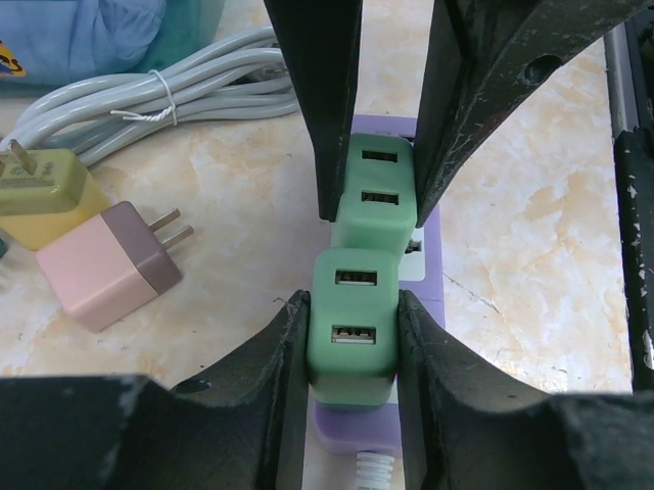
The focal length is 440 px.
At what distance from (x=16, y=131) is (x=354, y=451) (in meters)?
0.203

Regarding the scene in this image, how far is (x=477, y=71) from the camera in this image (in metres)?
0.098

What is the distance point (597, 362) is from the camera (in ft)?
0.629

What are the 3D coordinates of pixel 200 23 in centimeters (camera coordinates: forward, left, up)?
(28.8, 8.1, 14.3)

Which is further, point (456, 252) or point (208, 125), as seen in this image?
point (208, 125)

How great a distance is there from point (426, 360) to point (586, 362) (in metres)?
0.146

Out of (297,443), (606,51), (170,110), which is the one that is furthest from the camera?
(606,51)

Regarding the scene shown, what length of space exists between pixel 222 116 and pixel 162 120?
33mm

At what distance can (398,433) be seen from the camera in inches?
5.88

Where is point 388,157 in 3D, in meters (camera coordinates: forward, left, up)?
(0.152, -0.022, 0.030)

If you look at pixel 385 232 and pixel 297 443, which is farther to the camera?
pixel 385 232

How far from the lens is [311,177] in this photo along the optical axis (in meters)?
0.246

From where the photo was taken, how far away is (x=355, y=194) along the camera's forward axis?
0.142 meters

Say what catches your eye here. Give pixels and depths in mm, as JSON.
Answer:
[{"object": "socket strip", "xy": [342, 424], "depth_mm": 149}]

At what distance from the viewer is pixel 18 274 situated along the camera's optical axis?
0.715 ft

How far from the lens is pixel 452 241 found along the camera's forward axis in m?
0.225

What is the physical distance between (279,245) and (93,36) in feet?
0.545

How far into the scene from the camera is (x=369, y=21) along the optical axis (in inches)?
12.61
